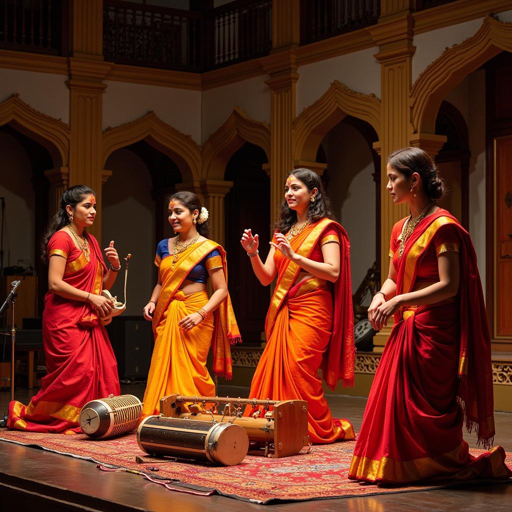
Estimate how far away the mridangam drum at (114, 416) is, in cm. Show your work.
Edge pixels: (78, 422), (142, 409)
Actual size ≈ 38.1 cm
Size in pixels = √((142 - 78)² + (422 - 409)²) = 65 px
Focal length ≈ 930 px
Distance from the camera = focal length × actual size / size in pixels = 930 × 38.1 / 65 = 545.1 cm
